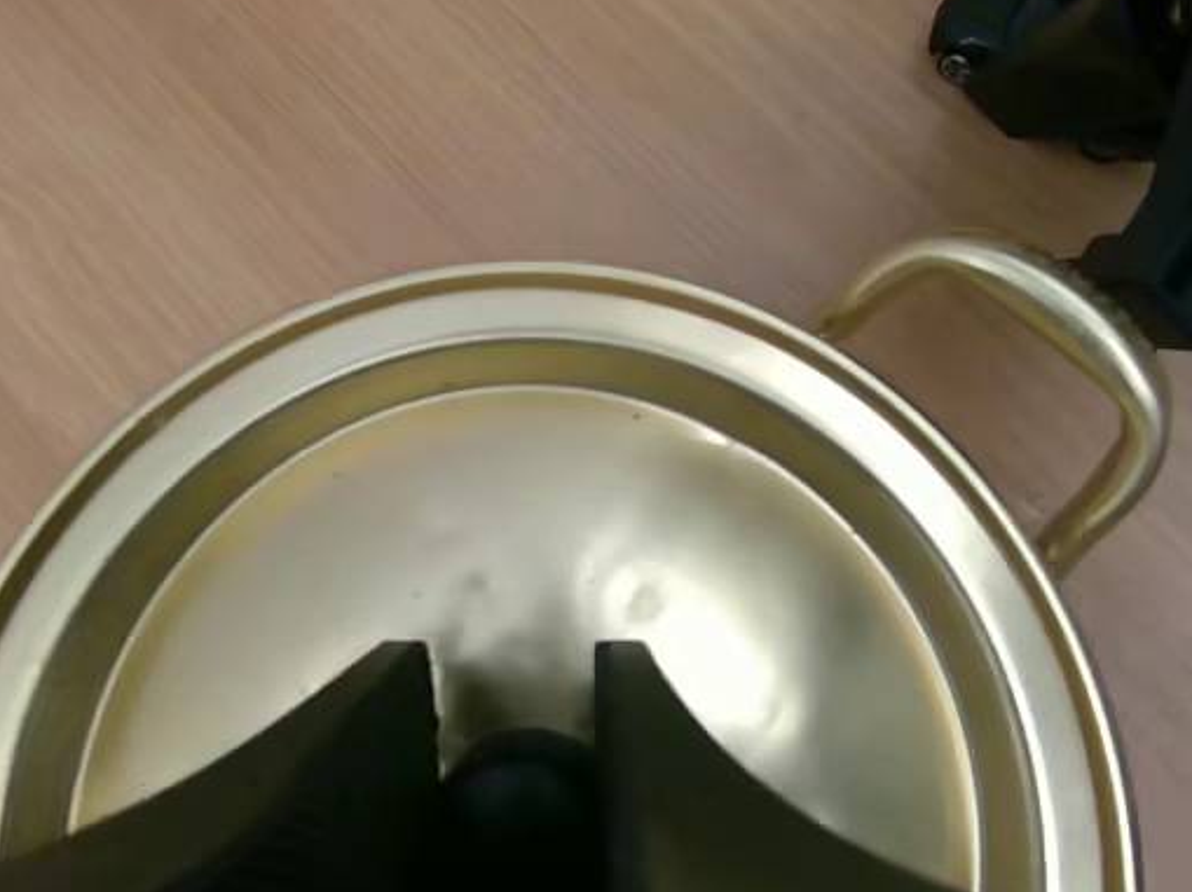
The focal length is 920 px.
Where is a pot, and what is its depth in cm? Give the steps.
Pixel: (509, 467)
Opposite edges: (38, 521), (1077, 629)
Apparent size = √((1077 − 38)² + (629 − 521)²) = 1045 px
Actual size ≈ 15.8 cm
Depth = focal length × actual size ÷ apparent size = 920 × 15.8 ÷ 1045 = 13.9 cm
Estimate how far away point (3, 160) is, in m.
0.240
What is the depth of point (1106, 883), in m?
0.126
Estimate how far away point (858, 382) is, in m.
0.142
